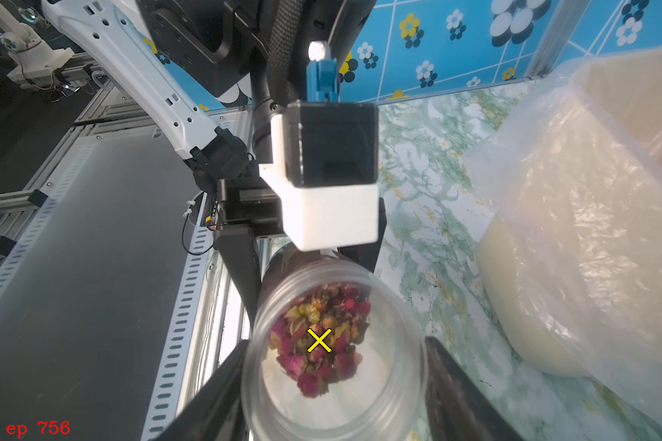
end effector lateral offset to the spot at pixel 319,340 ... 0.5 centimeters left
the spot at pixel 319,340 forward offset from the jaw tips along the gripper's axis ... 2.0 centimeters
